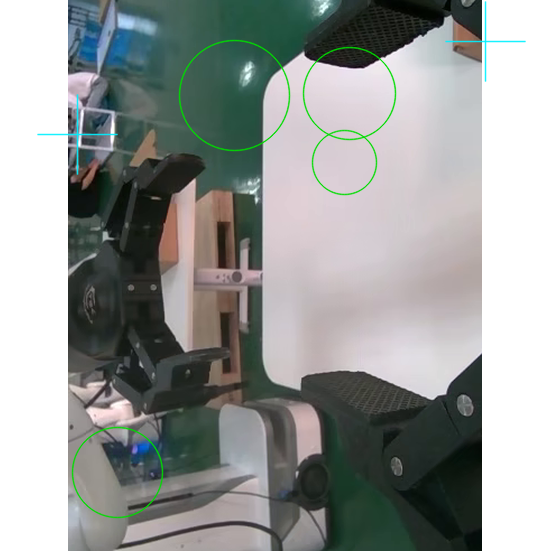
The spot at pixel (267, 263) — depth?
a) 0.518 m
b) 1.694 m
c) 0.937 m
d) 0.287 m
c) 0.937 m
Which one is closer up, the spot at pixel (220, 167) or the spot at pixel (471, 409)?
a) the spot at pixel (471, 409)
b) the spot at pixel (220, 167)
a) the spot at pixel (471, 409)
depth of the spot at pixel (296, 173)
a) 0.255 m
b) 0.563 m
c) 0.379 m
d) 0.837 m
d) 0.837 m
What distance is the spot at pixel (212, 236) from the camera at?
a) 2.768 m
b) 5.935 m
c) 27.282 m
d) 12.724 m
a) 2.768 m
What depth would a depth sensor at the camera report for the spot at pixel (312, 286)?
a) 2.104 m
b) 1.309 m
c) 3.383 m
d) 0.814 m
d) 0.814 m
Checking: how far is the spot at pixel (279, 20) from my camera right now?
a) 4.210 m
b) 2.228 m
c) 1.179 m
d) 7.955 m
b) 2.228 m
